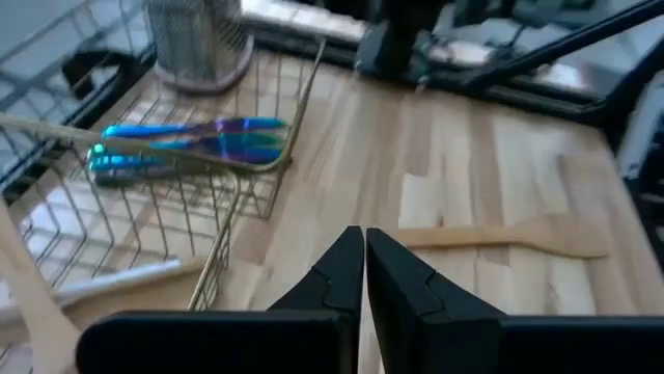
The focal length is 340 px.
Find the depth of the spot at (55, 343).
A. 38.6 cm B. 24.7 cm
B

Which sits closer to the camera, the spot at (321, 292) or the spot at (272, 299), in this frame?
A. the spot at (321, 292) B. the spot at (272, 299)
A

What's the depth to the spot at (277, 214)?
A. 39.1 cm B. 57.2 cm
A

Which object, the spot at (397, 198) or the spot at (53, 279), has more distance to the camera?
A. the spot at (397, 198) B. the spot at (53, 279)
A

How far is the spot at (256, 46) from where the picture was taken?
A. 59.6 cm B. 91.3 cm C. 214.9 cm D. 140.1 cm
A

How much is the distance from the spot at (397, 198) to the spot at (55, 343)?
A. 73.5 cm B. 35.5 cm C. 17.1 cm
B

